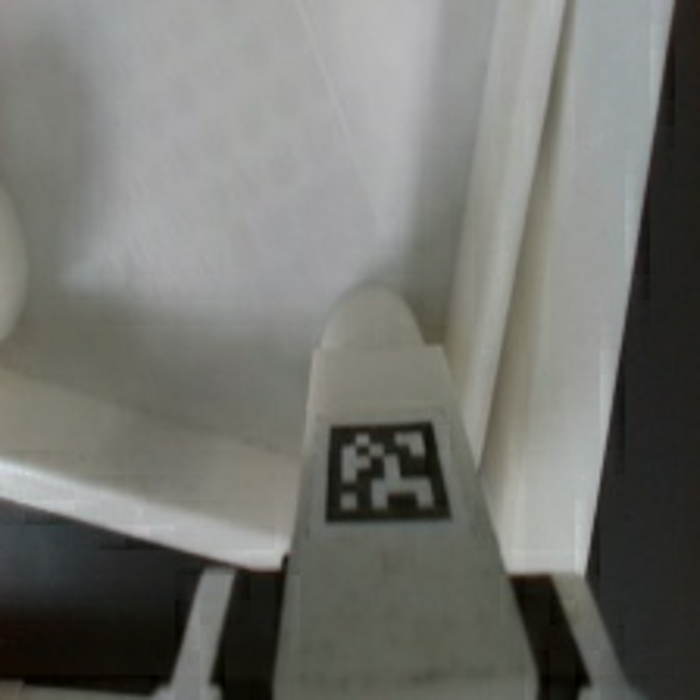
1. What's the camera depth reading for point x=539, y=473? Round it.
13 cm
2. As seen in the photo, which lies farther from the camera: point x=620, y=301 or point x=276, y=485?
point x=276, y=485
3. I want to know how far the tray at x=220, y=220 is from the camera. Round it.
14 cm
4. What's the depth of point x=410, y=151 in this frame? Round it.
13 cm
5. Checking: how far is point x=26, y=267 from my camera right now? Round it.
14 cm
